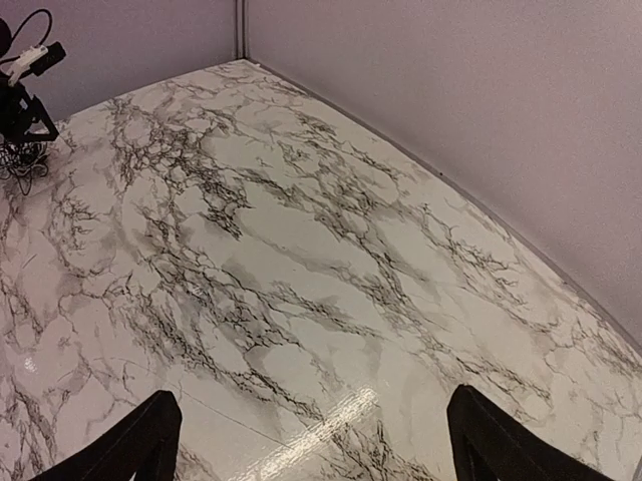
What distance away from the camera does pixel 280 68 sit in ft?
2.521

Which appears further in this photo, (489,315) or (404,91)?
(404,91)

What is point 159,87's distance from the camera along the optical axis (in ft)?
2.255

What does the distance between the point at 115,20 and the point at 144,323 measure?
2.303 feet

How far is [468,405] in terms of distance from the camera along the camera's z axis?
0.084 meters

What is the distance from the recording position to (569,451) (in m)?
0.244

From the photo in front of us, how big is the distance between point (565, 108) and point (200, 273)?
48.8 cm

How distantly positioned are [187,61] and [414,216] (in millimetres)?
720

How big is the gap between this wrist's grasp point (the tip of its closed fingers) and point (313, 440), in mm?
208

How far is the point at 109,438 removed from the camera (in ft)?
0.207

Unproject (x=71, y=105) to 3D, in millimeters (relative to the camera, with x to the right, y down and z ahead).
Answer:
(-574, -314, 645)

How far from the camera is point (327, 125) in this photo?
23.52 inches

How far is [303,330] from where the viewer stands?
1.095 feet

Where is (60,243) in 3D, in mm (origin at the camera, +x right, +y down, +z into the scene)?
(-335, 7, 377)

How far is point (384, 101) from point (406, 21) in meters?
0.155

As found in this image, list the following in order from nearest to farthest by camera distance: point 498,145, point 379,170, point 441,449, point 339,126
point 441,449 → point 498,145 → point 379,170 → point 339,126

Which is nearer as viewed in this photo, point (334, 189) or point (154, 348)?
point (154, 348)

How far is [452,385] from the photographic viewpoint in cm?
30.1

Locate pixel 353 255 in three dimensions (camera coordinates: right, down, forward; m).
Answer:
(0.048, 0.020, 0.404)

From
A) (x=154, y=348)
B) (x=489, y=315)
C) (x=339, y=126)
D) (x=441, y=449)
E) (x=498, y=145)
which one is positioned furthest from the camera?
(x=339, y=126)

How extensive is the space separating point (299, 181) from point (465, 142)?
26.4 cm

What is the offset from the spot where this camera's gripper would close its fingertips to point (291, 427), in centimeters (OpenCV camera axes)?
(-1.9, 11.2, 17.5)

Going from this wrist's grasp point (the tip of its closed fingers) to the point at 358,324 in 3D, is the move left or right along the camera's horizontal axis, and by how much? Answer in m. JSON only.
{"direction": "right", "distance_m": 0.046}

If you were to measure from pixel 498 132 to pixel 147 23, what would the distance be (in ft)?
2.560

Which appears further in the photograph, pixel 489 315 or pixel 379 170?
pixel 379 170

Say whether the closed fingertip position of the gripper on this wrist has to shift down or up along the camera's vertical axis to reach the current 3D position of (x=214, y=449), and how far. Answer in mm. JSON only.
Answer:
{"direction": "down", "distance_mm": 128}

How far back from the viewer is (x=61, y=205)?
16.63 inches
